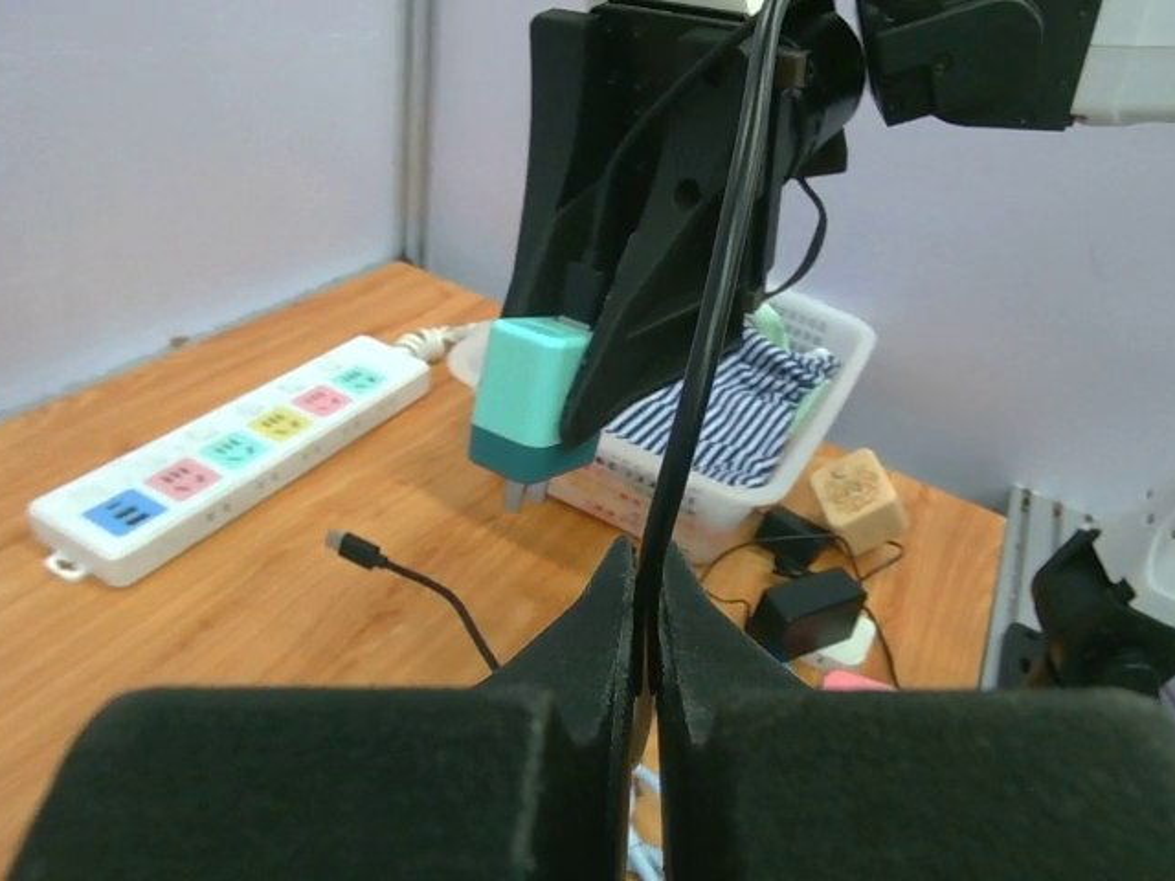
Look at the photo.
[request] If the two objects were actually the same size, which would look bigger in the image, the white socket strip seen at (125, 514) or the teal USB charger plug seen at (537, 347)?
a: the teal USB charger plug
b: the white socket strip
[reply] a
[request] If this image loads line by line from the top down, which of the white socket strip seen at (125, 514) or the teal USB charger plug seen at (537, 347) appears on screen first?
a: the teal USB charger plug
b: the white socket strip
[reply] a
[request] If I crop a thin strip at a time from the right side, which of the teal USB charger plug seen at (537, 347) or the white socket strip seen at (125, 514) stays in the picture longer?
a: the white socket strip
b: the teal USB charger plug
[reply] a
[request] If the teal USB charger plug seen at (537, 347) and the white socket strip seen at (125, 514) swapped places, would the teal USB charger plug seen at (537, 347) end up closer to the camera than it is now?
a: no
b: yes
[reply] a
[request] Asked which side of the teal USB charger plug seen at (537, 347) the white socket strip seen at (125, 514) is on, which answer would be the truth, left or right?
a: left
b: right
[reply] a
